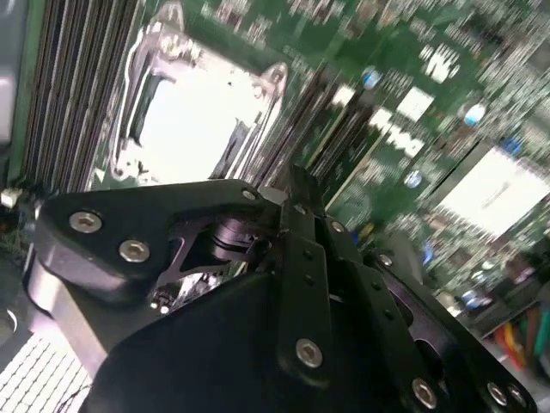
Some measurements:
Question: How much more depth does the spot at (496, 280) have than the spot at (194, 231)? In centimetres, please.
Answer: Roughly 12 cm

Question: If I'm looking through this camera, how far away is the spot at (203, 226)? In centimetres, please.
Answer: Roughly 10 cm

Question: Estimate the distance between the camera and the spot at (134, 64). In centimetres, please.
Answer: Roughly 17 cm

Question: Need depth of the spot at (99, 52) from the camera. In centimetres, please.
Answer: Roughly 17 cm

